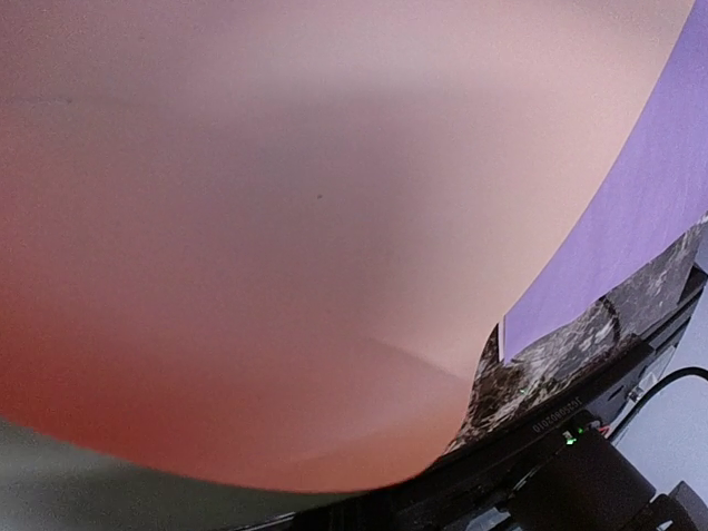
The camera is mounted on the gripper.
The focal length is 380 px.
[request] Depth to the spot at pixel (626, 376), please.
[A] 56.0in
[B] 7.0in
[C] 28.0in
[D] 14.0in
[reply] [B] 7.0in
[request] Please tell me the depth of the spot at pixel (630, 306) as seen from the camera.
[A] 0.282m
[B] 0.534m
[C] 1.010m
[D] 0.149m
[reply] [D] 0.149m
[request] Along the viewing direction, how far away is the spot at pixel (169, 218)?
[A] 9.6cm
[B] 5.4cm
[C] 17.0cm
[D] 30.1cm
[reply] [B] 5.4cm
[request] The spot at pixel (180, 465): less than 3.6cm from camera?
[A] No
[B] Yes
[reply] [A] No
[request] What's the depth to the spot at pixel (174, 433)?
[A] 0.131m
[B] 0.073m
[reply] [B] 0.073m
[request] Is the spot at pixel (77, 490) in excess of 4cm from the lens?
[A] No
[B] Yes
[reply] [B] Yes
